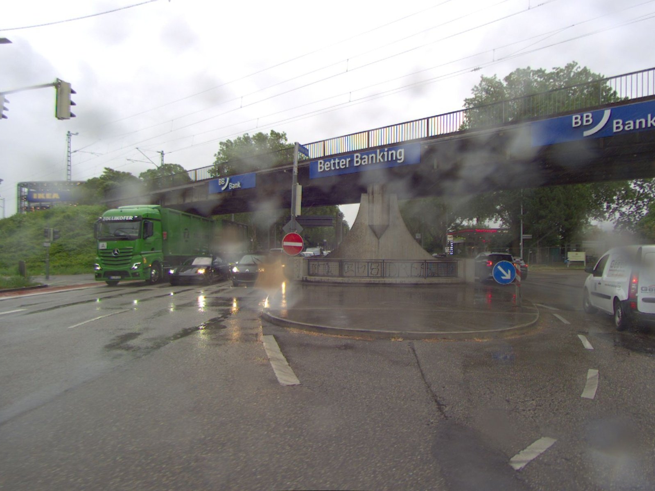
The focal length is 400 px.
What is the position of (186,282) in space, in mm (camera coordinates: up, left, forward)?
(-1642, 6626, 18795)

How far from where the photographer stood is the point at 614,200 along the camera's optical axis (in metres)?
47.1

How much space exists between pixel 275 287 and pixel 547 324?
6.90 m

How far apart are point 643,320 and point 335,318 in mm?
6586

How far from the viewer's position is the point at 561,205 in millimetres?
38197

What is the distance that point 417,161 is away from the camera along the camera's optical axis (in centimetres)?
1963

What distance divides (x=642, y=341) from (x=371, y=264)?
33.5 feet

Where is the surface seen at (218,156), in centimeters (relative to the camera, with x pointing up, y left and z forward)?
(1285, 1644, 6094)

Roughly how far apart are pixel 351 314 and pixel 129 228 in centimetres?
1531

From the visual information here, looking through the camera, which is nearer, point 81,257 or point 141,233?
point 141,233

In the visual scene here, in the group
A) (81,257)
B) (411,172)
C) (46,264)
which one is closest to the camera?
(411,172)

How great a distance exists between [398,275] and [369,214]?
479 centimetres

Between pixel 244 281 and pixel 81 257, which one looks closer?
pixel 244 281

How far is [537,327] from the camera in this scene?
10.1 m

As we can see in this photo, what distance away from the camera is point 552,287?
10137 mm

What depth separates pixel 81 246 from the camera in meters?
32.7

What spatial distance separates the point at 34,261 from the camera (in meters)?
29.3

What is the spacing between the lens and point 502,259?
10.7 m

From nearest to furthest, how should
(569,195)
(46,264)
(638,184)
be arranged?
(46,264) → (569,195) → (638,184)

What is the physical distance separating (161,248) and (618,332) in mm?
19731

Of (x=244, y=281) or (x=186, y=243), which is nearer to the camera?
(x=244, y=281)

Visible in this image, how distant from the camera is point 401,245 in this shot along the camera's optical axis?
20638mm

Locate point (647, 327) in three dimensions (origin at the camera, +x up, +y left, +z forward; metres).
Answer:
(-1.51, -6.13, 7.76)
